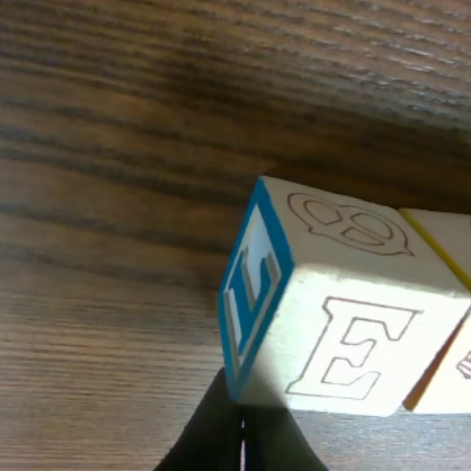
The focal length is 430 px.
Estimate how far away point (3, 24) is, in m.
0.06
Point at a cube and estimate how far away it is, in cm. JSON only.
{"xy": [345, 301], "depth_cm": 6.1}
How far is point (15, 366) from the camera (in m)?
0.10
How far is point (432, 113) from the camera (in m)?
0.08
